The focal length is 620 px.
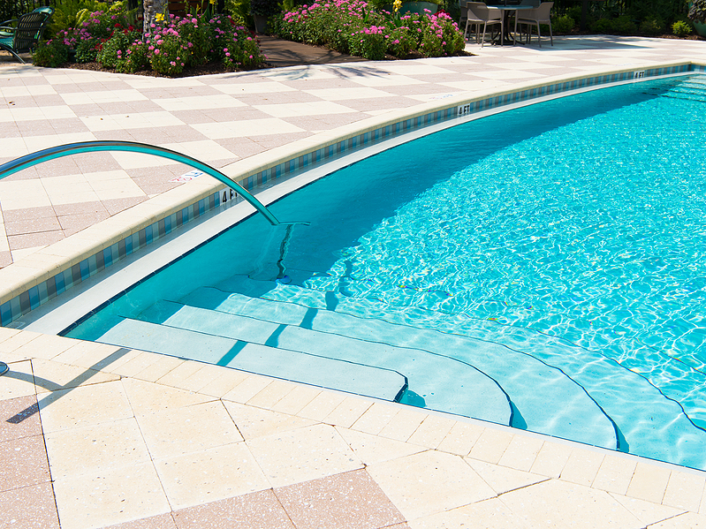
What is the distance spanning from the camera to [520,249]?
17.4 ft

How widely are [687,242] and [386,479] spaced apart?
14.3 feet

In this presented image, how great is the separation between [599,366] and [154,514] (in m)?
2.78

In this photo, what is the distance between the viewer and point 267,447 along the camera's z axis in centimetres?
240

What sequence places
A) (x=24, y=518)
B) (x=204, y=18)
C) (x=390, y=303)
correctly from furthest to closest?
1. (x=204, y=18)
2. (x=390, y=303)
3. (x=24, y=518)

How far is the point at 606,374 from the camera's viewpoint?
3725 mm

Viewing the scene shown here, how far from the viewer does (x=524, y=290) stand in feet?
15.3

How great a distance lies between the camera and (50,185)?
5.35 meters

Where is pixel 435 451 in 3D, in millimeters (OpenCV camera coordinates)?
(316, 720, 2386)

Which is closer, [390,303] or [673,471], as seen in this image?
[673,471]

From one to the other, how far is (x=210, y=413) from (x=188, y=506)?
1.66ft

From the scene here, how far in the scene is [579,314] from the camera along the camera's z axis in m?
4.35

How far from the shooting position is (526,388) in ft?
11.4

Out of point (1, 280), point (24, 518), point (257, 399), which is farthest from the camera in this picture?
point (1, 280)

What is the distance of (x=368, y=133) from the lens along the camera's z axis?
748 centimetres

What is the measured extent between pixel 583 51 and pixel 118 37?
1024 cm

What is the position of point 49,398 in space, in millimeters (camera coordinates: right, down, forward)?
(-1287, 570, 2643)

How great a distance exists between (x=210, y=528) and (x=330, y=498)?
0.41 meters

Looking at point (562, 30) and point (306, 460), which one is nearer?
point (306, 460)

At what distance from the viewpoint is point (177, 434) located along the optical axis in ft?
8.08

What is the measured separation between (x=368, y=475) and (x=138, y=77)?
9.84 m

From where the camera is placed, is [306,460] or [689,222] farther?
[689,222]

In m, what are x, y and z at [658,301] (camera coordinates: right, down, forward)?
(2.21, 0.27, 4.48)
